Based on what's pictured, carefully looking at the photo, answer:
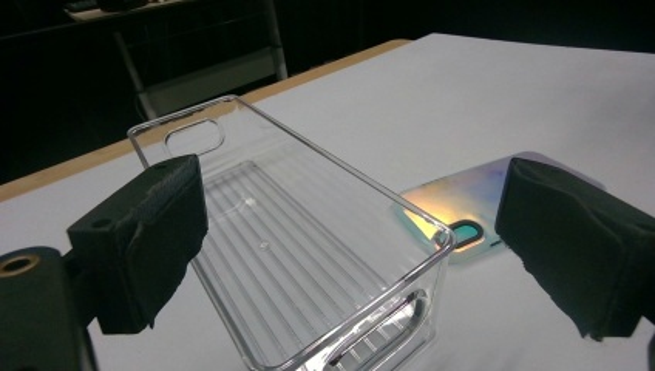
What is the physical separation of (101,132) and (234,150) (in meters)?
1.61

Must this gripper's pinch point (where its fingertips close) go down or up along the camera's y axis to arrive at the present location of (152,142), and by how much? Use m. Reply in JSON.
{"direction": "up", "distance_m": 0.039}

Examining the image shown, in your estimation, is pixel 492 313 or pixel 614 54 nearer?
pixel 492 313

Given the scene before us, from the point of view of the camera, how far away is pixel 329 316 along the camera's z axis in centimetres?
20.2

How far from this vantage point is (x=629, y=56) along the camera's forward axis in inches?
18.72

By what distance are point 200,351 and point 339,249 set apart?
4.33 inches

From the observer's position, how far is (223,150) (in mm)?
328

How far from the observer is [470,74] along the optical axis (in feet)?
1.61

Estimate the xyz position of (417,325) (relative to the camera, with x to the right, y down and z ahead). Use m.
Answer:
(0.045, 0.070, 0.167)

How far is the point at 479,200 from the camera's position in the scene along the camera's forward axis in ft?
0.90

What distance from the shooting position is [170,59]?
69.98 inches

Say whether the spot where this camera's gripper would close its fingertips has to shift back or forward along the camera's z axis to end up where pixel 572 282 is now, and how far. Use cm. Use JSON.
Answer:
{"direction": "back", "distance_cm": 3.9}

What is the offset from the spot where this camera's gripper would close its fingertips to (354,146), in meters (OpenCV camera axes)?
(0.019, -0.045, 0.253)

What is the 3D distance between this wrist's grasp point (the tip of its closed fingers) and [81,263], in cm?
7.6

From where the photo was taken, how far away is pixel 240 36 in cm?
196.6

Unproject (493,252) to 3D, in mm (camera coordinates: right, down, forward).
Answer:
(114, 46, 230)

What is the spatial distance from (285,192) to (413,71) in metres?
0.34

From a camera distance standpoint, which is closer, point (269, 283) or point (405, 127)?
point (269, 283)

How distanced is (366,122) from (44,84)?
164.1 centimetres

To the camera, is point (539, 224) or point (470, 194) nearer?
point (539, 224)

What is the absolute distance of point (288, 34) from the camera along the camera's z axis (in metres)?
2.41

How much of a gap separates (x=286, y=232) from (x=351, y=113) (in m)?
0.22

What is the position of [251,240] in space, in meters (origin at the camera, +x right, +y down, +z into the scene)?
(-0.060, 0.043, 0.263)

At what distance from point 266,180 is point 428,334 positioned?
7.98 inches

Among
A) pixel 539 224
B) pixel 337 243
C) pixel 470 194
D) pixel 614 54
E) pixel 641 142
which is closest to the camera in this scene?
pixel 539 224

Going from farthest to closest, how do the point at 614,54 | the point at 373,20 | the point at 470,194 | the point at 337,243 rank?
the point at 373,20 → the point at 614,54 → the point at 470,194 → the point at 337,243

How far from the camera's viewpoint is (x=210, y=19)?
5.962 ft
